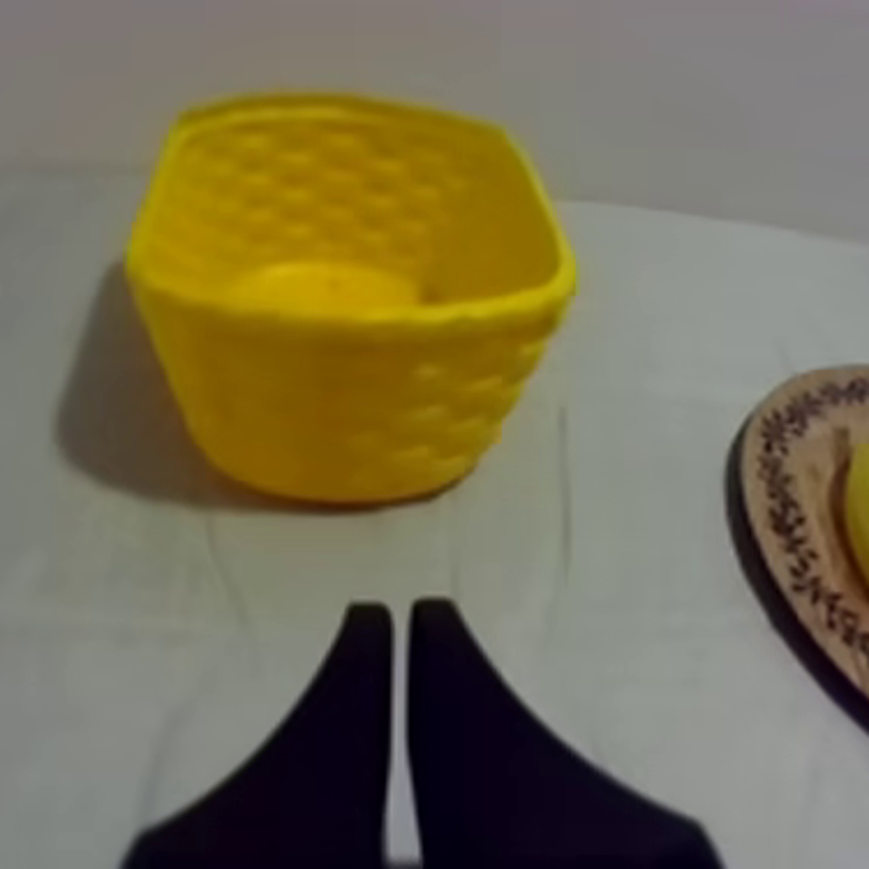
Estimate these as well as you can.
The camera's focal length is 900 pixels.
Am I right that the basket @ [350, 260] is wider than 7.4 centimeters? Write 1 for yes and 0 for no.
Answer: 1
